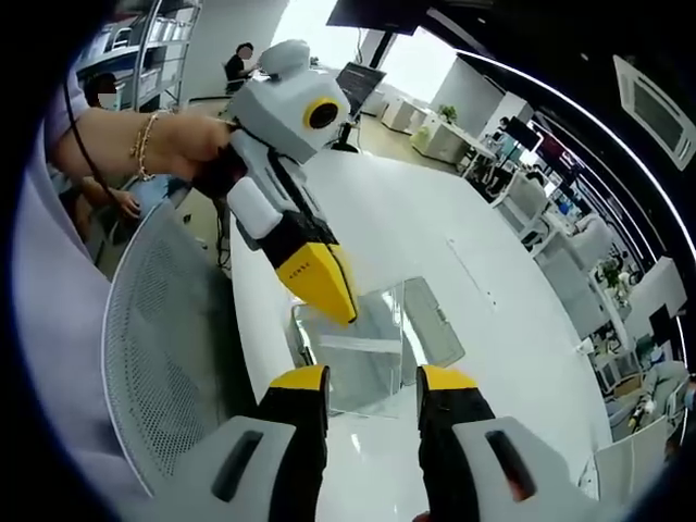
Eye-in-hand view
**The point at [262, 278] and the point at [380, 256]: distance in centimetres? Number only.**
25.9

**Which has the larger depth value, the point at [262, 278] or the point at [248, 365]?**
point at [262, 278]

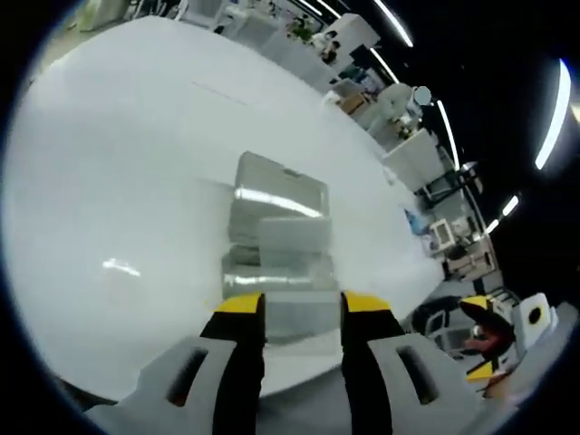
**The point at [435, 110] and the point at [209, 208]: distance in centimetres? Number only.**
554.6

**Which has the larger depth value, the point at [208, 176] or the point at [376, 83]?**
point at [376, 83]

